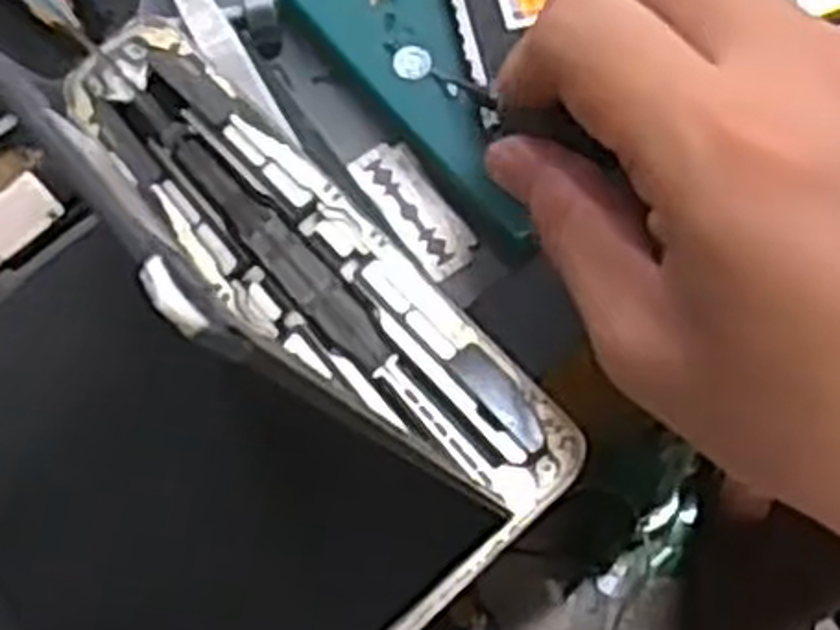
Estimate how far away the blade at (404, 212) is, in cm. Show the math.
Edge pixels: (367, 149), (462, 271)
Real span ≈ 4.2 cm
Span in pixels = sqrt((462 - 367)^2 + (271 - 149)^2) = 155 px
Focal length ≈ 1270 px
Depth = focal length * real span / span in pixels = 1270 * 4.2 / 155 = 34.4 cm
